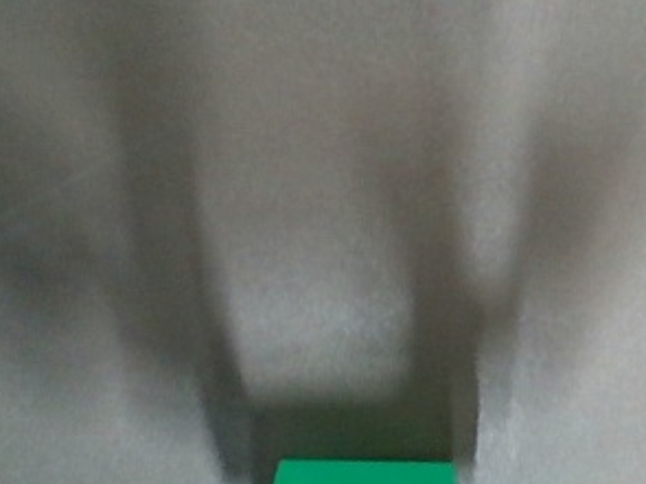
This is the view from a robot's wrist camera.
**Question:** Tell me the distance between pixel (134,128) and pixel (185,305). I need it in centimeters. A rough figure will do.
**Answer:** approx 3 centimeters

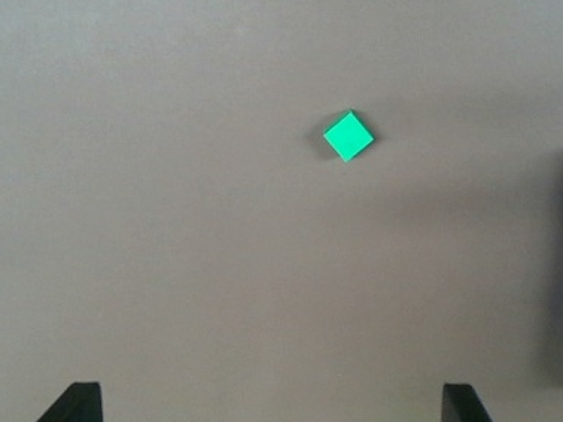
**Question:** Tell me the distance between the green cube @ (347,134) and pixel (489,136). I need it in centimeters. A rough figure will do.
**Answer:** approx 15 centimeters

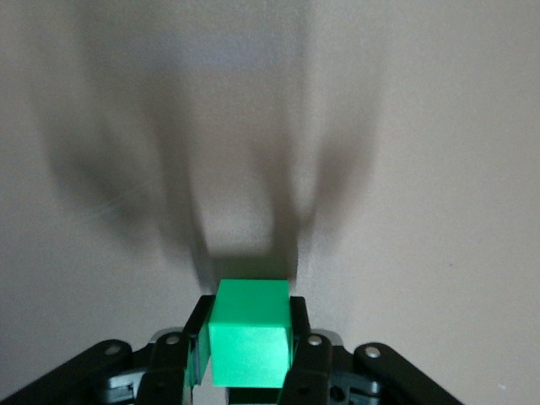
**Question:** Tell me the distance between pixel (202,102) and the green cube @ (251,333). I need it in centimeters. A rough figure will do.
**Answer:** approx 10 centimeters

